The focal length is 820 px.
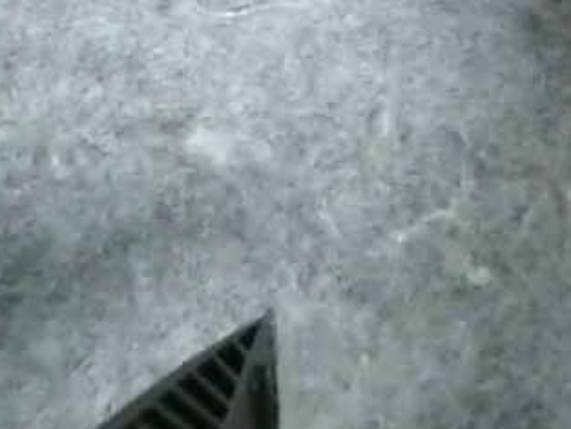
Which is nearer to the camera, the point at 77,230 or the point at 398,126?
the point at 77,230

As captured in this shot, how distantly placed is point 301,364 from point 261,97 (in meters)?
0.068

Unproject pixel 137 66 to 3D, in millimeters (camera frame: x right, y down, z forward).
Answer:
(-36, -36, 203)

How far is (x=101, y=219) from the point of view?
0.189 m

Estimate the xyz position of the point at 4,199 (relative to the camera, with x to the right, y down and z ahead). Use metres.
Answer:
(-0.062, -0.003, 0.185)

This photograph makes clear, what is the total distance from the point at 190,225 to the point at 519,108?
0.099 metres

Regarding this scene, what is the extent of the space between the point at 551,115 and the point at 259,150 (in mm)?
86

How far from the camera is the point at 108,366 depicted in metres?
0.179

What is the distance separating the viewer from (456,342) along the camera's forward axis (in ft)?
0.656

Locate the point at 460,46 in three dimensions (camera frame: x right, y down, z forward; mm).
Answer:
(49, -47, 229)

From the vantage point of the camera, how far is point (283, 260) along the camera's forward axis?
0.196 metres

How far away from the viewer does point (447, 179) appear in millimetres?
214

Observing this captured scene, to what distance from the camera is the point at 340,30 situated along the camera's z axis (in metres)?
0.221

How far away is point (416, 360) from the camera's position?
7.71 inches

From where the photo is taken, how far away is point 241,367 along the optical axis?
0.121m

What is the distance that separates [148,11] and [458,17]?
87mm

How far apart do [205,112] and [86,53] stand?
0.031 metres

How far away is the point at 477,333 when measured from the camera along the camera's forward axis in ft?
0.663

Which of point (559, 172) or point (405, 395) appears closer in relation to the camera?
point (405, 395)

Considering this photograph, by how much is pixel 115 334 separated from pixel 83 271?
1.6 cm
